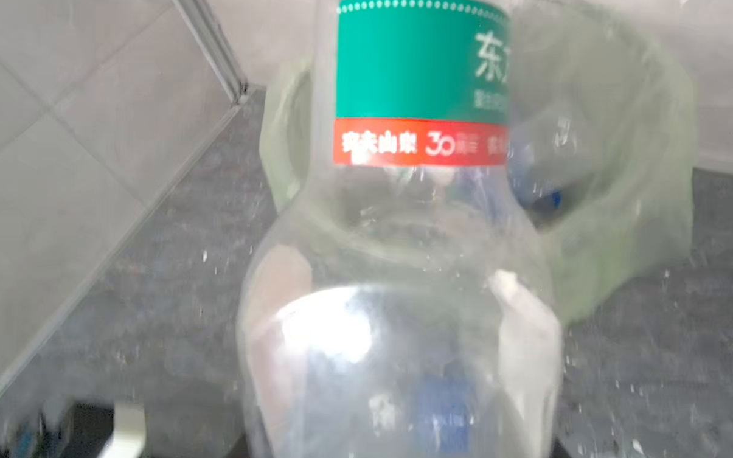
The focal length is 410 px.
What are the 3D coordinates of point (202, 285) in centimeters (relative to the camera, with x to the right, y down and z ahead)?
(-22.3, 6.8, 60.4)

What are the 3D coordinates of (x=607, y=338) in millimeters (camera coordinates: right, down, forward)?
(259, 108, 431)

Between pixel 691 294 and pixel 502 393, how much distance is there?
0.49 m

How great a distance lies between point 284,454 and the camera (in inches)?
2.89

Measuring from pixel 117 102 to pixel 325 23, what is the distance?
744 millimetres

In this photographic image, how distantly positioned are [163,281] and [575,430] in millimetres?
547

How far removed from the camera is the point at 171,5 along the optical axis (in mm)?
712

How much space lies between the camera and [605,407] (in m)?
0.40

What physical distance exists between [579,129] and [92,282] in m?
0.69

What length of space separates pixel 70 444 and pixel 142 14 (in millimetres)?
633

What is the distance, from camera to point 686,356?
404 millimetres

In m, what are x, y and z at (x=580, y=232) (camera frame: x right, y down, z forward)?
(0.103, 0.001, 0.190)

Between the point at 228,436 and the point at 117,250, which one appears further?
the point at 117,250

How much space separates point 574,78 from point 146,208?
74.9cm

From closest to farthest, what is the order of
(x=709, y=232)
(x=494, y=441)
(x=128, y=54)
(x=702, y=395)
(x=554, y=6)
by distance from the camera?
1. (x=494, y=441)
2. (x=554, y=6)
3. (x=702, y=395)
4. (x=709, y=232)
5. (x=128, y=54)

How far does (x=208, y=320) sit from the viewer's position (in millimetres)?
572

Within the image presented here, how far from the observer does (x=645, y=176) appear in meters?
0.20

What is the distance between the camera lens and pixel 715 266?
43.6 cm

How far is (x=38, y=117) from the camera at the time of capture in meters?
0.60

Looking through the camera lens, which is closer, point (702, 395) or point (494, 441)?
point (494, 441)

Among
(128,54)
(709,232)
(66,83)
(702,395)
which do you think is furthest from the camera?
(128,54)

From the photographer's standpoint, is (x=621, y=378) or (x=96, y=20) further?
(x=96, y=20)

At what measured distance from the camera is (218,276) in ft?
1.98
